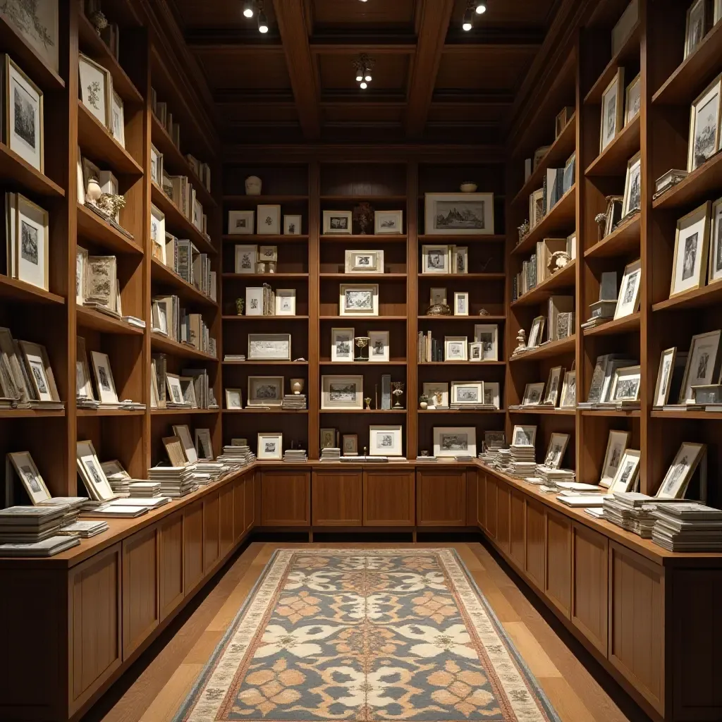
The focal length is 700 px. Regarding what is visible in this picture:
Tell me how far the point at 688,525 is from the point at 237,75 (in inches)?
194

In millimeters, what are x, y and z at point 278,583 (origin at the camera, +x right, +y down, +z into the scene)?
(-603, 1632, 5148)

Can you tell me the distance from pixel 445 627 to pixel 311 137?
189 inches

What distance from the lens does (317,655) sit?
11.9 ft

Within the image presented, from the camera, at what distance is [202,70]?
5.62 m

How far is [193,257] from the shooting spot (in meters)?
5.86

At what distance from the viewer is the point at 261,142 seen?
6.98 meters

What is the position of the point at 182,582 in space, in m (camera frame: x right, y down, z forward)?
(-1.04, 1.28, 4.07)

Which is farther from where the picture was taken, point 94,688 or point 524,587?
point 524,587

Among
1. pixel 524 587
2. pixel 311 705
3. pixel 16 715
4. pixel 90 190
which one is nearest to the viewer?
pixel 16 715

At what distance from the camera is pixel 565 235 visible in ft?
19.4

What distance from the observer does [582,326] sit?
450 cm

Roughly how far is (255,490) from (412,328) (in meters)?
2.16

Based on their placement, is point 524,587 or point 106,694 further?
point 524,587

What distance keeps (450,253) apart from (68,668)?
534 cm

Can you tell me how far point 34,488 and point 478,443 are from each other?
4.79m

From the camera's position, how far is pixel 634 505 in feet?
9.82

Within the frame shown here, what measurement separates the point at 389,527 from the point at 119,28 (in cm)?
463

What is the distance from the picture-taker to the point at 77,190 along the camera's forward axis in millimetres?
3418

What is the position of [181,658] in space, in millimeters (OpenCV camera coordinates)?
(-932, 1548, 3646)

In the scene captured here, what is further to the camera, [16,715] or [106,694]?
[106,694]

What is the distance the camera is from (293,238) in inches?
272

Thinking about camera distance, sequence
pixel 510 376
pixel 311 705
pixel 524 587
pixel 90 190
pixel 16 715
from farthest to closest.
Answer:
1. pixel 510 376
2. pixel 524 587
3. pixel 90 190
4. pixel 311 705
5. pixel 16 715
